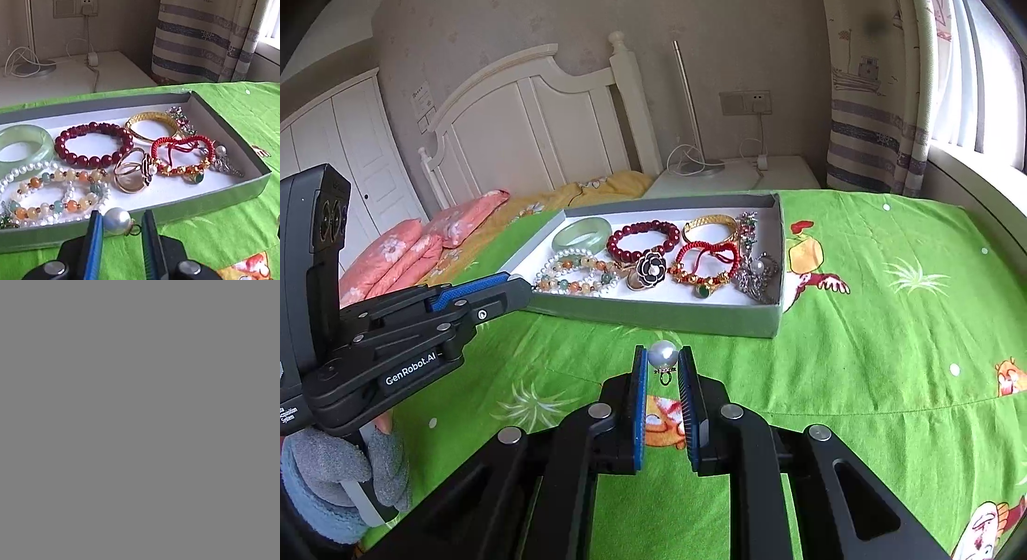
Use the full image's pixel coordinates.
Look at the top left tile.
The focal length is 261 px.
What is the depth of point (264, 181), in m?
0.218
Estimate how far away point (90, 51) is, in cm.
100.5
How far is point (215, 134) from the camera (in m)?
0.299
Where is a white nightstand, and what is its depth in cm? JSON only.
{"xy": [65, 76], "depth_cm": 81.6}
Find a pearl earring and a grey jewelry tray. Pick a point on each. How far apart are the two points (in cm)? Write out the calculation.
Pearl earring: at (117, 220), depth ≈ 13.3 cm
Grey jewelry tray: at (47, 241), depth ≈ 18.1 cm
Difference across the image ≈ 6.1 cm
Depth difference = 18.1 - 13.3 = 4.8 cm
Distance = √(difference across the image² + depth difference²) = √(6.1² + 4.8²) = 7.8 cm
